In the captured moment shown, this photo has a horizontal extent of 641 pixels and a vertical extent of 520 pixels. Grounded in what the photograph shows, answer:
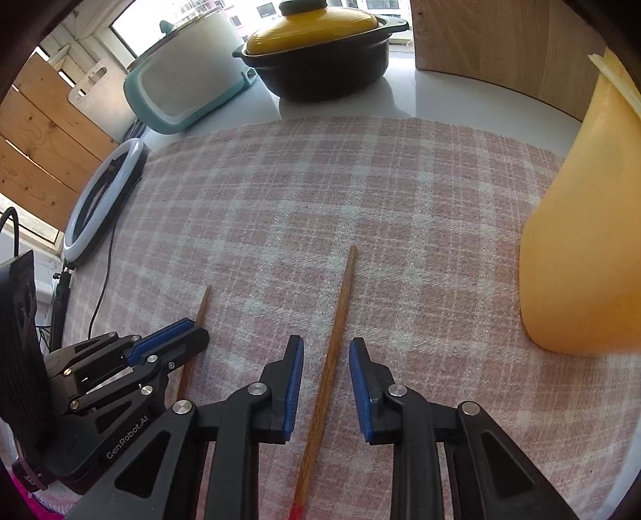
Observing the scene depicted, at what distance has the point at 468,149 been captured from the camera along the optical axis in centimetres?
15.5

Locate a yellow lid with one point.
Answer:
(313, 28)

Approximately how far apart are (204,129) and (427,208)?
29.4cm

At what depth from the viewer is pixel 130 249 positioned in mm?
222

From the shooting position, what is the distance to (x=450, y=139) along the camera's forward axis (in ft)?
0.532

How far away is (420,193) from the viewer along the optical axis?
15.4cm

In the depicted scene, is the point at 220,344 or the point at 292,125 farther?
the point at 292,125

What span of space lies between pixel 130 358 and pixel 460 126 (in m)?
0.315

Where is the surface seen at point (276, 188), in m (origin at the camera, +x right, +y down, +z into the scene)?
(-0.037, -0.072, 0.186)

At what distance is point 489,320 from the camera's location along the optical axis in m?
0.120

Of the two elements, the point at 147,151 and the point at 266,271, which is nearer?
the point at 266,271

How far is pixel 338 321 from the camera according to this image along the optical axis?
14.1cm

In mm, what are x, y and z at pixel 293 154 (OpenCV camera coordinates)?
(-25, -107, 194)

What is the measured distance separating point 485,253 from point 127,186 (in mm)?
420

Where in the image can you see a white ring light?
(100, 204)

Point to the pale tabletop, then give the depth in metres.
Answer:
(440, 95), 0.185 metres

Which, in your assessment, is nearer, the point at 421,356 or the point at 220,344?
the point at 421,356

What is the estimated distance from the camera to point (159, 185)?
9.51 inches

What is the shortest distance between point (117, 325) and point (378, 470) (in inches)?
10.85

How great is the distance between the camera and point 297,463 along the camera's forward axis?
12.1 cm
